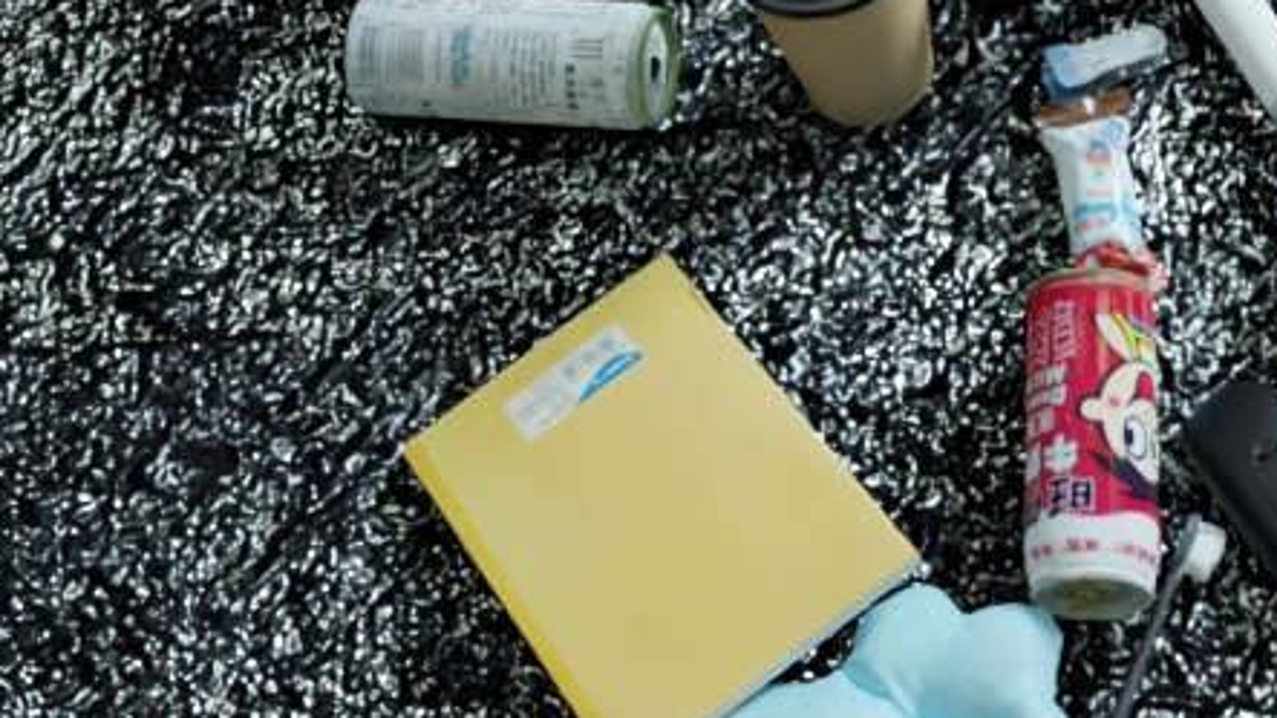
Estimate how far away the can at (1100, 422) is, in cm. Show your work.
Edge pixels: (1094, 264), (1092, 621)
Physical size ≈ 14.4 cm
Apparent size = √((1094 - 1092)² + (621 - 264)²) = 357 px
Focal length ≈ 2650 px
Distance from the camera = focal length × physical size / apparent size = 2650 × 14.4 / 357 = 106.9 cm
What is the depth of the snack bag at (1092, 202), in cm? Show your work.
Edge pixels: (1113, 90), (1152, 291)
Physical size ≈ 8.9 cm
Apparent size = √((1152 - 1113)² + (291 - 90)²) = 205 px
Distance from the camera = focal length × physical size / apparent size = 2650 × 8.9 / 205 = 115.0 cm
